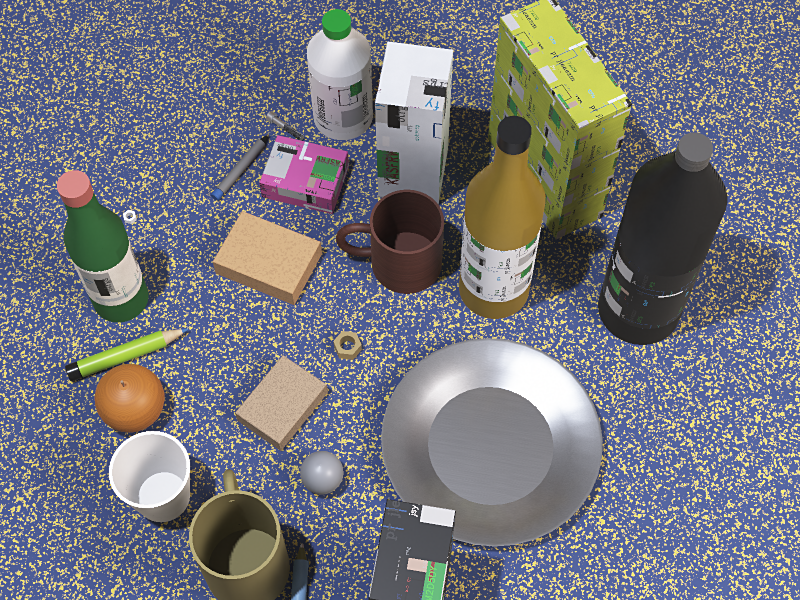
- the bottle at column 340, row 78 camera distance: 4.7 ft
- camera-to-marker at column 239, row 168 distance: 4.9 ft
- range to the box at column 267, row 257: 4.7 ft
